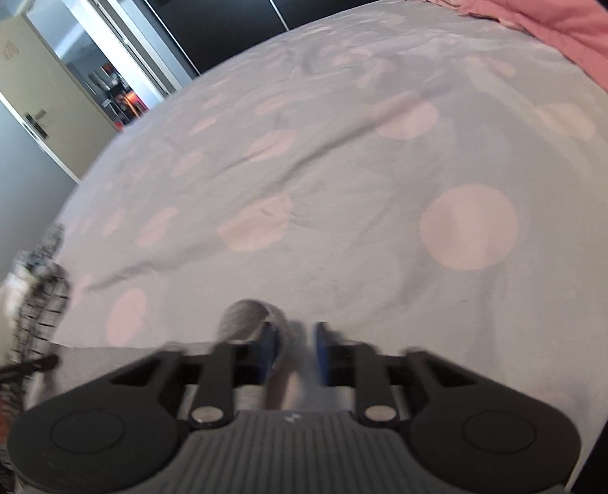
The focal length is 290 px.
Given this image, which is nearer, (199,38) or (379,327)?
(379,327)

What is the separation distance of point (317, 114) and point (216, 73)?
79.7 cm

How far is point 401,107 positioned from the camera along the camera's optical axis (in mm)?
282

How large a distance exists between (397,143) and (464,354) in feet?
0.627

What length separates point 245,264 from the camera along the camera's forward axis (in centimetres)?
23.8

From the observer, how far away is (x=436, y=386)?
62 millimetres

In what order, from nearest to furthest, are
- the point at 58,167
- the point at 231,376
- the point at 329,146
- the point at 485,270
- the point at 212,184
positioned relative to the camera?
1. the point at 231,376
2. the point at 485,270
3. the point at 329,146
4. the point at 212,184
5. the point at 58,167

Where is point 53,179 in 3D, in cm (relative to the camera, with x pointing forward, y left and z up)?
(143.0, 170.1, 48.4)

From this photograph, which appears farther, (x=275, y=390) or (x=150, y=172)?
(x=150, y=172)

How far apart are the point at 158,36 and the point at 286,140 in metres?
2.093

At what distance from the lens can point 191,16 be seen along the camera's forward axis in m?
1.487

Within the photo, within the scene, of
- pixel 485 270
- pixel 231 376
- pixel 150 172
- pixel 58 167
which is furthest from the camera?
pixel 58 167

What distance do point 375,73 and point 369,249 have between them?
12.11 inches

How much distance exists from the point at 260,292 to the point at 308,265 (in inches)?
1.58

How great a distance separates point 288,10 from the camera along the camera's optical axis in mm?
1506

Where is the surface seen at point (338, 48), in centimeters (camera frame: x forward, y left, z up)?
(51.8, -7.4, 41.9)

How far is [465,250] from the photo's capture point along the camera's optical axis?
0.165 metres

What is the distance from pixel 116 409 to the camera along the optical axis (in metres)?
0.048

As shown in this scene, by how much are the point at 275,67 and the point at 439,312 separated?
653mm

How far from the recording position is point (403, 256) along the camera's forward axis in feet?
0.599

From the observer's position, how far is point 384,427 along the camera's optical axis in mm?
52

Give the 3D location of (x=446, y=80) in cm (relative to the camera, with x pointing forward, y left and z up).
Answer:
(28.5, -17.3, 20.3)
